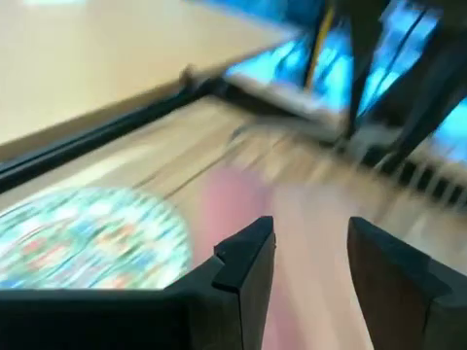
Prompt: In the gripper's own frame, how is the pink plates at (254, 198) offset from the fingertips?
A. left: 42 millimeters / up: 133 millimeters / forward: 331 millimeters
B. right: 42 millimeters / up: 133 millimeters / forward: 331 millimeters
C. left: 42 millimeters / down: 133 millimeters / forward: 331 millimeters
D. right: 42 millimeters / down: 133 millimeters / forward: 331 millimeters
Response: C. left: 42 millimeters / down: 133 millimeters / forward: 331 millimeters

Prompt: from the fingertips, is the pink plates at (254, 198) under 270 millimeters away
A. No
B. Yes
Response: A. No

